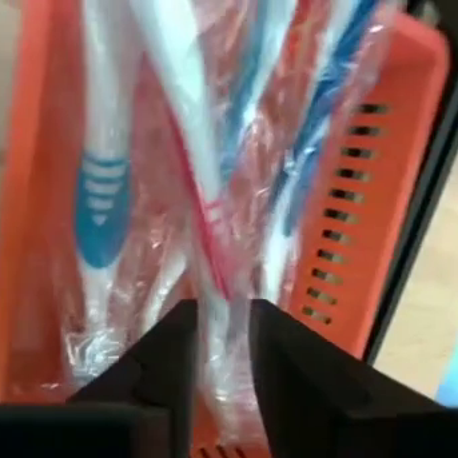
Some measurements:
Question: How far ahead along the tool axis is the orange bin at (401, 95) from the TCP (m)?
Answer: ~0.034m

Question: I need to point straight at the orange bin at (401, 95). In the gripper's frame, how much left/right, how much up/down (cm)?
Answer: right 5.1cm and up 5.2cm

